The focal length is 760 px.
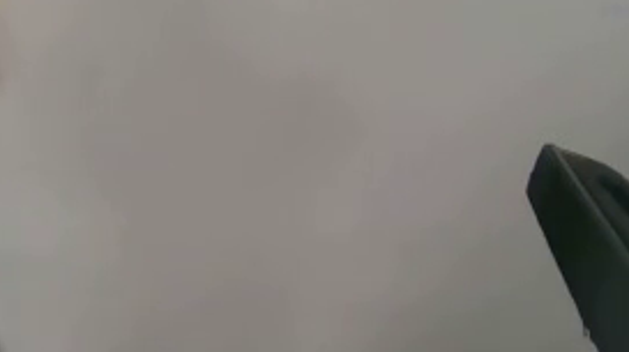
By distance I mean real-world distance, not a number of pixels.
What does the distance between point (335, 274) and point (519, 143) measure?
11.9 cm

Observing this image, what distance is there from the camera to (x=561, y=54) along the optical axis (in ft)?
1.102

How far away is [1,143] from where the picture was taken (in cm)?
32.8

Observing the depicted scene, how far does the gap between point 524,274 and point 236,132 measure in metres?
0.192

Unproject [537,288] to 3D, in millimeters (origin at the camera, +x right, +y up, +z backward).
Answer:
(124, -65, -444)

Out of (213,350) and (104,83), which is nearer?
(104,83)

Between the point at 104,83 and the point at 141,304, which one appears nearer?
the point at 104,83

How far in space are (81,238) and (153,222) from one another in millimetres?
39

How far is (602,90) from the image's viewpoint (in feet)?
1.156

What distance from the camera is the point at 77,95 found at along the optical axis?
1.036ft

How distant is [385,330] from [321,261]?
0.077m

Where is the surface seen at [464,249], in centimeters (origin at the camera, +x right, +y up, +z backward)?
(7.8, -4.0, -41.4)

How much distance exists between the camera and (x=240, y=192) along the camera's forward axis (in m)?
0.366

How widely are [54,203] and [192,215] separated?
0.069m

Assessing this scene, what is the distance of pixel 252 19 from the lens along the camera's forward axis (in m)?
0.304

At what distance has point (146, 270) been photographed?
1.301 feet

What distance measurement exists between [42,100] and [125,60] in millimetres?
43

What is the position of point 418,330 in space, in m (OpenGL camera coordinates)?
(0.060, -0.093, -0.458)

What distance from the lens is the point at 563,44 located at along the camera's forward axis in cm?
33.3

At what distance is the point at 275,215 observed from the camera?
380 millimetres
